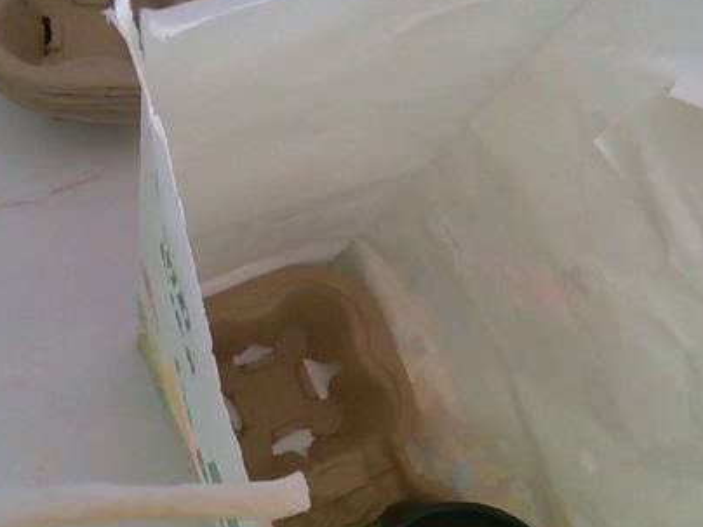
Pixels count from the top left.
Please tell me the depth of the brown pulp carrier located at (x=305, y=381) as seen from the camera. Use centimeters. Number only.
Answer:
34.9
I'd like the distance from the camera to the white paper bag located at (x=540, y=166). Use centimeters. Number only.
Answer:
20.4
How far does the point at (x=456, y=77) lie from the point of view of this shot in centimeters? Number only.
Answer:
18.3
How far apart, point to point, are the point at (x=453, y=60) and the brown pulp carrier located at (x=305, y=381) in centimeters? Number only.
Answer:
21.5
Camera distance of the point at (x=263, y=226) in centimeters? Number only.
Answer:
24.6
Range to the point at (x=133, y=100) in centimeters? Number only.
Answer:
30.6
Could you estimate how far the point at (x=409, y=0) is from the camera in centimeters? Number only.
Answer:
13.2
